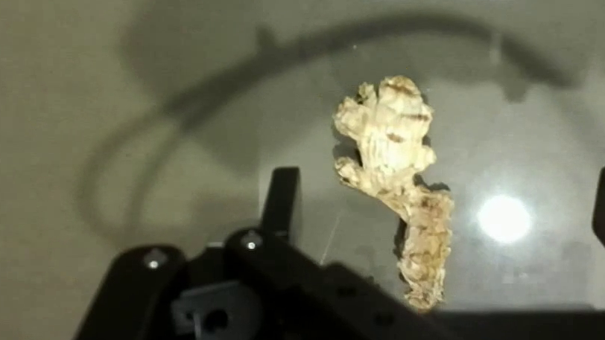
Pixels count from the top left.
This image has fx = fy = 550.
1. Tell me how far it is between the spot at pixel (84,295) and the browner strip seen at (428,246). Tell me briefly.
~16.8 centimeters
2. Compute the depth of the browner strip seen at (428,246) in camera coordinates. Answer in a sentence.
Its depth is about 22.9 centimeters.
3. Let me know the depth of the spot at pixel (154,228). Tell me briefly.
Looks like 26.4 centimeters.
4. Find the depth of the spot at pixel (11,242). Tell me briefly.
27.9 centimeters, roughly.
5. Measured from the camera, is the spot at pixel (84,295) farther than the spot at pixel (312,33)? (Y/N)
Y.
